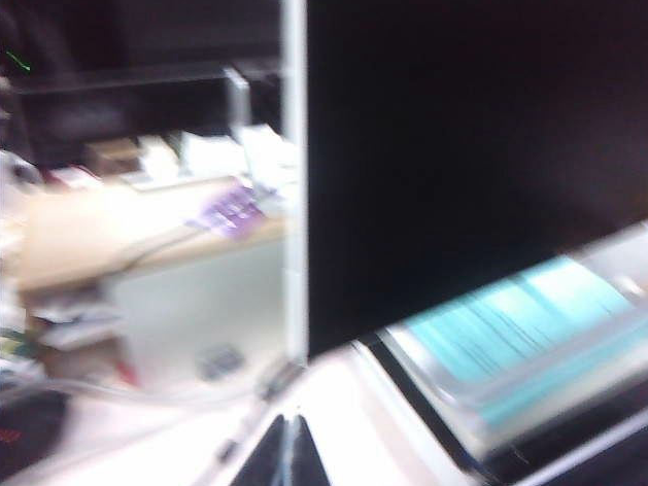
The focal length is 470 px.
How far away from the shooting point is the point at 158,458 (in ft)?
1.448

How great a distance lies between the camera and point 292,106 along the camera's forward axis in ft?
0.697

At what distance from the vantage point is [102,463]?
0.436m

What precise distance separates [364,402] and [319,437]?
6.1 centimetres

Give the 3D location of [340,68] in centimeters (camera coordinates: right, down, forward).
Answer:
(0.7, -7.8, 20.9)

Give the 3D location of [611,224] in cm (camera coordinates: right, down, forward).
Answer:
(25.9, -1.6, 41.7)

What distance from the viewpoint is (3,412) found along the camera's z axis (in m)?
0.427

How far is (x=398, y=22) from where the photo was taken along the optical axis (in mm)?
210

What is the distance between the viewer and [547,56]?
263 millimetres

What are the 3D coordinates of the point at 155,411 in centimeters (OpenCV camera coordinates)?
(-17.1, 17.1, 48.1)

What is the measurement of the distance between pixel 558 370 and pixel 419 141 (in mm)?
284

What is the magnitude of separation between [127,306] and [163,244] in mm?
72

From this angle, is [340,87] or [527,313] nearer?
[340,87]

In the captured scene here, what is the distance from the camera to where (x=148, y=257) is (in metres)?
0.448

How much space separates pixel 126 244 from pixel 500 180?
1.227 ft

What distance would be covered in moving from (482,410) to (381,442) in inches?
4.90

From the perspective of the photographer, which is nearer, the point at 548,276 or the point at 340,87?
the point at 340,87

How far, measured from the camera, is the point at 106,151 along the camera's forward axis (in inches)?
20.29

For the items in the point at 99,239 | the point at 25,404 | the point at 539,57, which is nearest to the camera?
the point at 539,57

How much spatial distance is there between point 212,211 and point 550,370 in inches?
14.80

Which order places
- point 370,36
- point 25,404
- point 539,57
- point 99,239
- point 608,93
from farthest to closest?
point 99,239
point 25,404
point 608,93
point 539,57
point 370,36

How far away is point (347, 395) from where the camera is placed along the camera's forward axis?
502mm

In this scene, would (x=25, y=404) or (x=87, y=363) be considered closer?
(x=25, y=404)
